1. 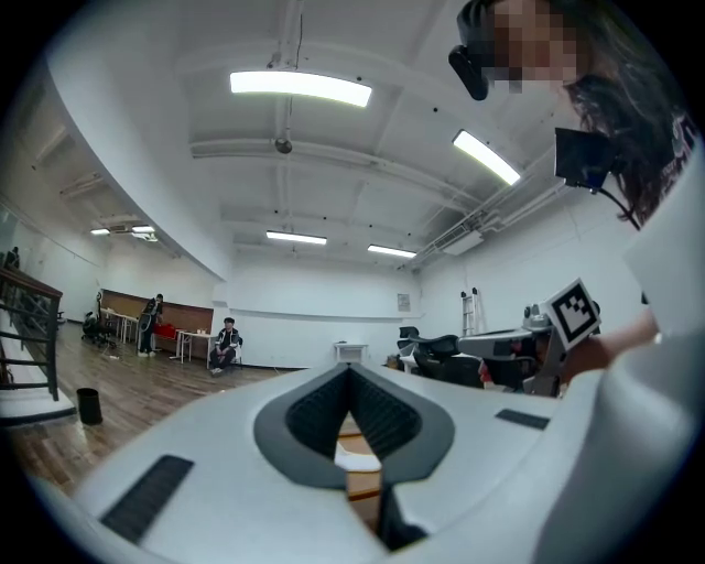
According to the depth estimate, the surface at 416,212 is 10.8 ft from the camera.
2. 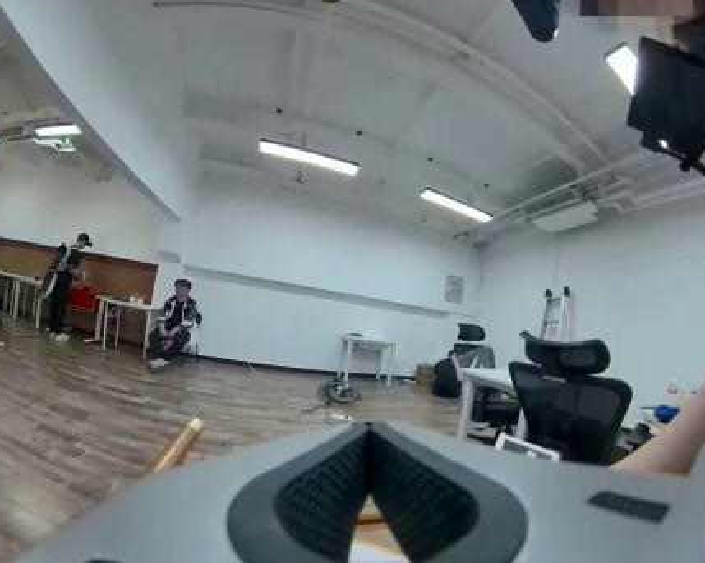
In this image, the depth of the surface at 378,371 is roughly 14.3 ft.
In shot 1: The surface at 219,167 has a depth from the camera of 6.8 ft.
